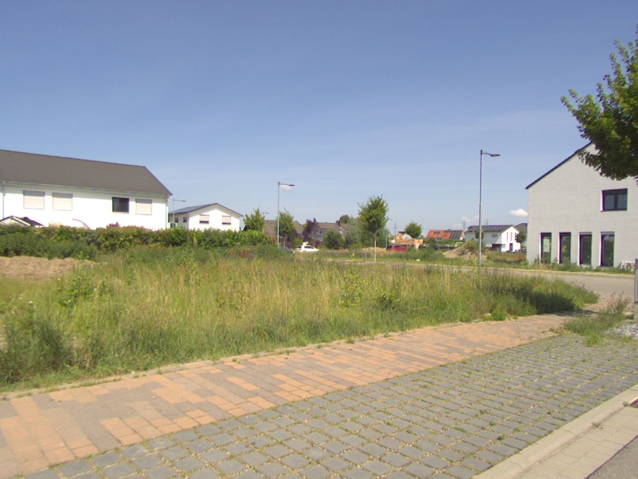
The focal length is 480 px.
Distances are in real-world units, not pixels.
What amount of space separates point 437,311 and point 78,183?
3879cm

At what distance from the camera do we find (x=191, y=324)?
675 cm

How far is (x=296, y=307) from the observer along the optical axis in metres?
8.72

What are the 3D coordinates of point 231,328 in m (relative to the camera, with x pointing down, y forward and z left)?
(1.26, 7.00, 1.30)

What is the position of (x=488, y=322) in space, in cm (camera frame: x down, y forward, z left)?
(158, 950, -332)

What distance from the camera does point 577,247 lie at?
115ft

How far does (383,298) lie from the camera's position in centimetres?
959

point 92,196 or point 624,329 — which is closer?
point 624,329

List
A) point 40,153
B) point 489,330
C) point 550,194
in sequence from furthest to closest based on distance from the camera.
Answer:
point 40,153, point 550,194, point 489,330

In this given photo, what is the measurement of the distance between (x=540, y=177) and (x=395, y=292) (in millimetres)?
32271

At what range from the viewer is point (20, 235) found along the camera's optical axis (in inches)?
1022

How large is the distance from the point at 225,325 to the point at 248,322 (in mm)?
501

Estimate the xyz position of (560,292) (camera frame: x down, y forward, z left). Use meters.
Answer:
(1.40, 13.35, -6.57)

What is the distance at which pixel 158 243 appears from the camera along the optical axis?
3228cm

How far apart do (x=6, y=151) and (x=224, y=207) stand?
37.5 meters

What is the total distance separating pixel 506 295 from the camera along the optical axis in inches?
449

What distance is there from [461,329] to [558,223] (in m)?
31.5

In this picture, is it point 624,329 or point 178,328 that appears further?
point 624,329

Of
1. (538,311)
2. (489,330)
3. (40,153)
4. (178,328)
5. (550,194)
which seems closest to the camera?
(178,328)

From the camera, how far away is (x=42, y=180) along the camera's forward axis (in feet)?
126

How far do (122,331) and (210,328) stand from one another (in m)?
1.26

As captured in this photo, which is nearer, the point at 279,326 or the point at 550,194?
the point at 279,326

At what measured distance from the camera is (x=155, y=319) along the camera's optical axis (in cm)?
633
